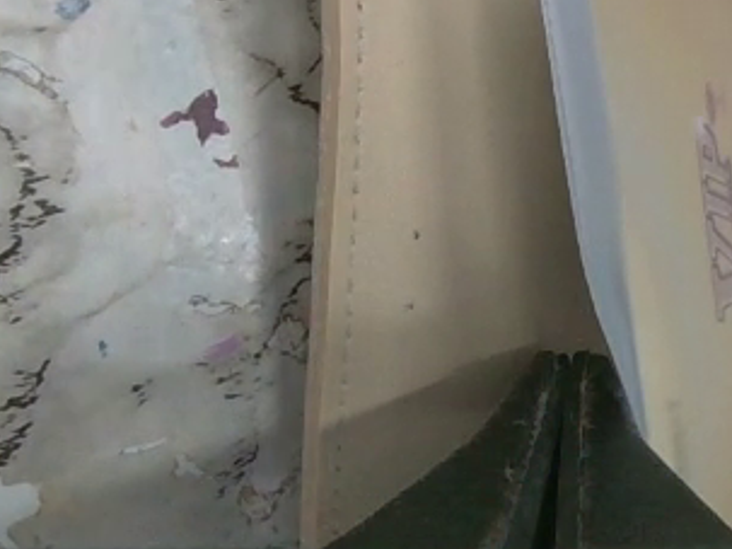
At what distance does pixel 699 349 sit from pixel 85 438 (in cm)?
7.7

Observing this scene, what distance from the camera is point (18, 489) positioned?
124 millimetres

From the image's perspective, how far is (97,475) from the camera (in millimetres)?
127

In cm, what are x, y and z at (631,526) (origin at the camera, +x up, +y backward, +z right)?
(-2.0, -8.2, 2.1)

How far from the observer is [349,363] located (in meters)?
0.132

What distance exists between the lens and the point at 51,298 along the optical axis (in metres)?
0.122

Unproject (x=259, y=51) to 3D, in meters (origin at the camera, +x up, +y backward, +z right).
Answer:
(0.026, -0.126, -0.011)

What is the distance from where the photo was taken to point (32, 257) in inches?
4.72

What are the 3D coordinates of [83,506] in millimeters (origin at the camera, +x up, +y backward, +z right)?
(-26, -127, -30)

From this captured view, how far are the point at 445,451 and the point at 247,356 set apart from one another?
0.029 meters

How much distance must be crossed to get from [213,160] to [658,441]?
0.215 ft

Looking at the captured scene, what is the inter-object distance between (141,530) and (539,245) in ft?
0.196

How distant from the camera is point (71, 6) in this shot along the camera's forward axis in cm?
11.7

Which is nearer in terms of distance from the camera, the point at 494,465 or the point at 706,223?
the point at 494,465

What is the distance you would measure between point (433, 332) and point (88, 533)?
45mm

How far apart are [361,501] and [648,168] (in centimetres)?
5.6

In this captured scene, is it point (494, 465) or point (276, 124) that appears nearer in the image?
point (494, 465)

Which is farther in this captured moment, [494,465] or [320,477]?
[320,477]

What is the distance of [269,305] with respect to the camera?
133 mm

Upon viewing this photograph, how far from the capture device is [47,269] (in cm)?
12.1

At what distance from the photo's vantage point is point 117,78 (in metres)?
0.120
